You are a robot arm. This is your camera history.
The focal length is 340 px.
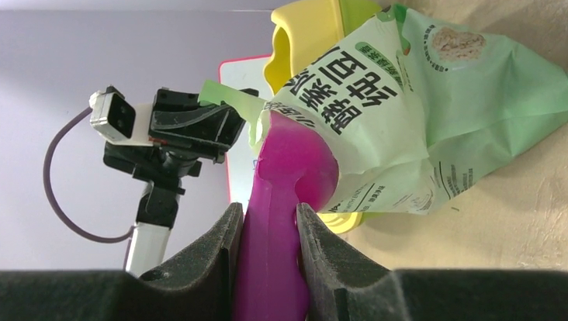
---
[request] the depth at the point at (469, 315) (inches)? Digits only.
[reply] 1.2
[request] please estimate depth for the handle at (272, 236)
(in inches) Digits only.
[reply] 4.6
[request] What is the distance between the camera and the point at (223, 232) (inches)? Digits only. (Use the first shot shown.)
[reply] 4.0
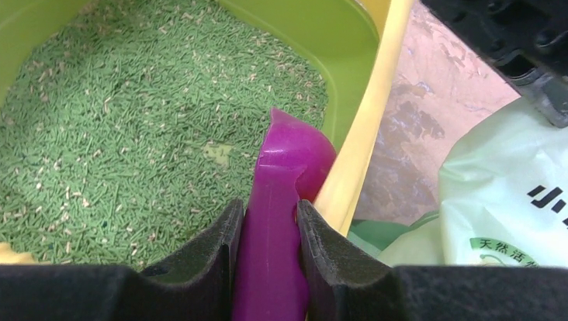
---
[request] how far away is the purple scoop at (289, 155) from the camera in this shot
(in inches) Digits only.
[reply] 6.9
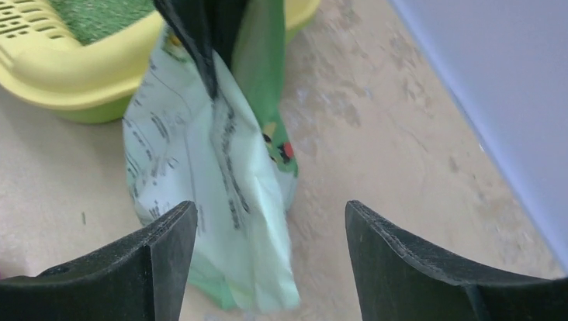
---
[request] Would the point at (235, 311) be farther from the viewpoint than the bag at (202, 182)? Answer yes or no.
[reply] yes
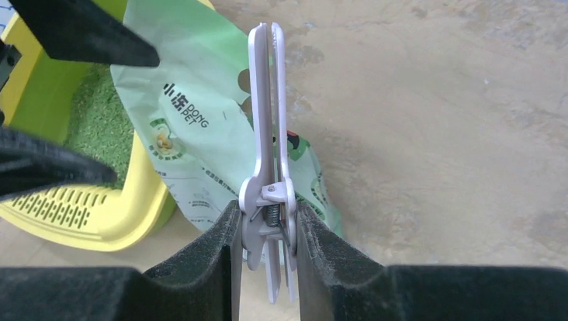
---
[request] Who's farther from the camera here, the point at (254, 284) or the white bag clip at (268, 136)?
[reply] point at (254, 284)
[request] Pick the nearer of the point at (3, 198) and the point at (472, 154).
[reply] point at (3, 198)
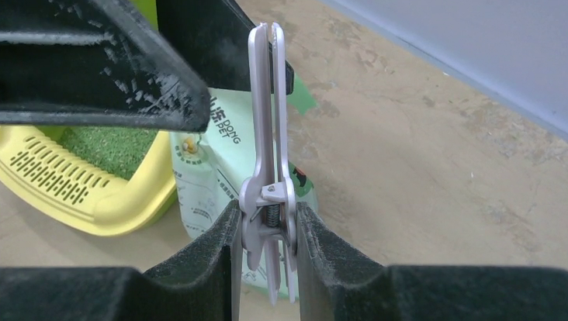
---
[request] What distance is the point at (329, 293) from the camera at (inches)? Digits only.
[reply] 2.3
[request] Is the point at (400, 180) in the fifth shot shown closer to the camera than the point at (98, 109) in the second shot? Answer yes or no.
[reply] no
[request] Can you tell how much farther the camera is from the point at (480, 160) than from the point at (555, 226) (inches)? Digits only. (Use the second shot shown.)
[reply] 0.9
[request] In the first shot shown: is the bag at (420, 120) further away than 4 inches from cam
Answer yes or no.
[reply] yes
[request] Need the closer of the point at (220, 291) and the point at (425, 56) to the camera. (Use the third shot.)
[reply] point at (220, 291)
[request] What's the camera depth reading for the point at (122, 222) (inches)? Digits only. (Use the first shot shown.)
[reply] 36.9
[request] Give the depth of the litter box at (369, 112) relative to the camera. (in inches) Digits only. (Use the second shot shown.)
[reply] 6.7
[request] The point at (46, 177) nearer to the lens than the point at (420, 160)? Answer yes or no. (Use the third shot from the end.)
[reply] yes
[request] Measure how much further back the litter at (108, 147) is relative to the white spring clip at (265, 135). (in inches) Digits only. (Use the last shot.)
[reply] 14.1
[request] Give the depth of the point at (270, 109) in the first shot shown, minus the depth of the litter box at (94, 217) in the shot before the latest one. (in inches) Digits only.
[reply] -6.2
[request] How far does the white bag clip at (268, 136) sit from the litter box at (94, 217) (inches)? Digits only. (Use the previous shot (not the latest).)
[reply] 13.2
